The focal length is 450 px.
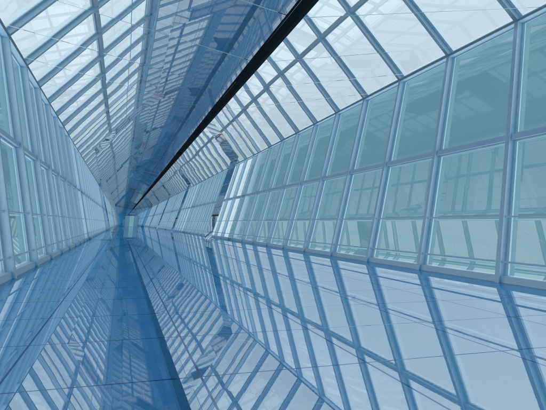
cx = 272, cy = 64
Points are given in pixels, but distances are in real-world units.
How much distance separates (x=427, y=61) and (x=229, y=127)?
6881 mm

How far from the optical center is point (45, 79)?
1216 centimetres

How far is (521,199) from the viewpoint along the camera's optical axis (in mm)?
45236

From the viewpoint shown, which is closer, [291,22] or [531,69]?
[291,22]

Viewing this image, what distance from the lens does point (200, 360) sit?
9.01 feet

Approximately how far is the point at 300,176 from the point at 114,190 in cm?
3945

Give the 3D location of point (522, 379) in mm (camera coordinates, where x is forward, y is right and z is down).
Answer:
(2461, 1359, 1719)

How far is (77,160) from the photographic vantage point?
23731 millimetres

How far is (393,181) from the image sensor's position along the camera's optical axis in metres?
38.5

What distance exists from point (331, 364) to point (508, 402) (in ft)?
3.17

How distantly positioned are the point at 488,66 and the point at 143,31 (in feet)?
164

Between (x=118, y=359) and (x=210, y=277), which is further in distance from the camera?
(x=210, y=277)

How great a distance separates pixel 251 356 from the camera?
2.84m

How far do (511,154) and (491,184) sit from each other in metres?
42.3

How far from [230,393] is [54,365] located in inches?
44.8

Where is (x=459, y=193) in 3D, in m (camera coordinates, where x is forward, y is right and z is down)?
(42.46, 17.58, 12.15)

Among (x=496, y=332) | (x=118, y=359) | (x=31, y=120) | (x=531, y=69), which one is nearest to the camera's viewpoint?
(x=118, y=359)

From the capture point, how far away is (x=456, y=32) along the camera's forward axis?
8.58 metres

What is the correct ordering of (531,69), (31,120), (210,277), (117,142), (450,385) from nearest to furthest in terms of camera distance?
(450,385) → (210,277) → (31,120) → (117,142) → (531,69)

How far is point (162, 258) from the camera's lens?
10.6m

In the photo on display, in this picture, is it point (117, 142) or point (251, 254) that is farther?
point (117, 142)

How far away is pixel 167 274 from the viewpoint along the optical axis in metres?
7.38

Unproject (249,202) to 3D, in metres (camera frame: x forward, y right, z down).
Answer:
(38.33, -1.97, 11.70)
